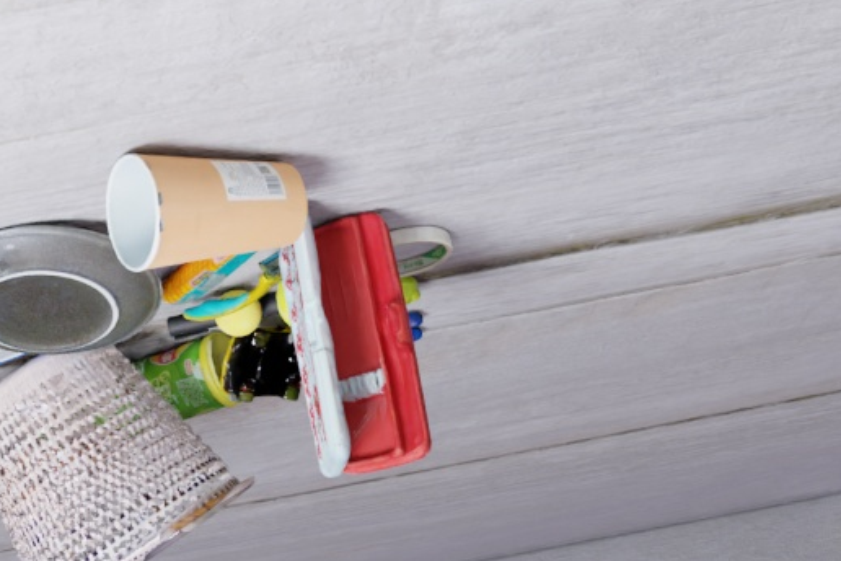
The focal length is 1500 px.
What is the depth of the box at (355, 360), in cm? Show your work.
Edges: (332, 221), (380, 470)
Real size ≈ 19.0 cm
Size in the image = √((380 − 332)² + (470 − 221)²) = 254 px
Distance from the camera = focal length × real size ÷ size in the image = 1500 × 19.0 ÷ 254 = 112.2 cm
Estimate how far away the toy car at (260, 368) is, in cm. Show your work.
Edges: (221, 378), (300, 378)
Real size ≈ 7.2 cm
Size in the image = 300 − 221 = 79 px
Distance from the camera = focal length × real size ÷ size in the image = 1500 × 7.2 ÷ 79 = 136.7 cm
